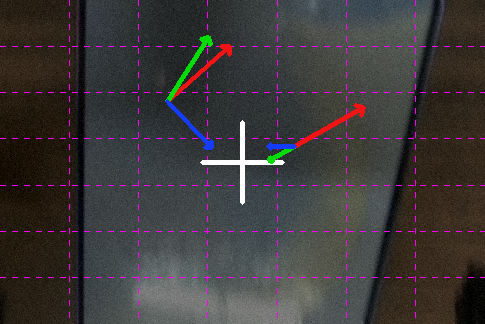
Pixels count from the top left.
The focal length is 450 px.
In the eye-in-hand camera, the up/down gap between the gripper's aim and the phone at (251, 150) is 2.2 centimetres up.
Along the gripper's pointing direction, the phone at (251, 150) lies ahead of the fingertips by 2.4 centimetres.
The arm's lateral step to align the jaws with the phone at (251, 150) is 0.9 centimetres right.
